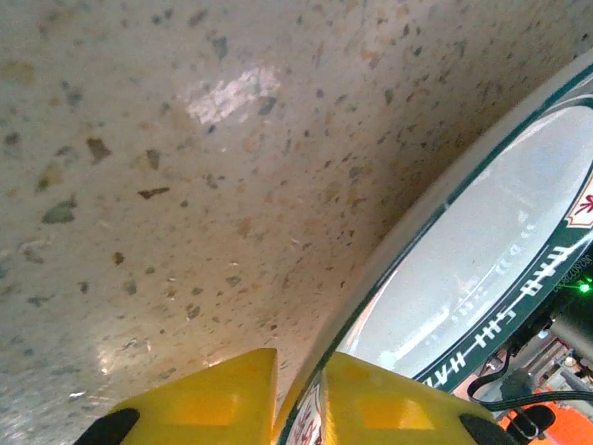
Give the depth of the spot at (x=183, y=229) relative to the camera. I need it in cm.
6 centimetres
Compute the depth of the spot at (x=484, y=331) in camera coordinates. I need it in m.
0.20 metres
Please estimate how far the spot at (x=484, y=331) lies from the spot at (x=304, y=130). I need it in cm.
18 centimetres
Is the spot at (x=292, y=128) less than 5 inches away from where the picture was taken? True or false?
true
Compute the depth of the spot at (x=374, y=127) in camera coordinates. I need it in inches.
3 inches
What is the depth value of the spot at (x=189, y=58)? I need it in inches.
2 inches
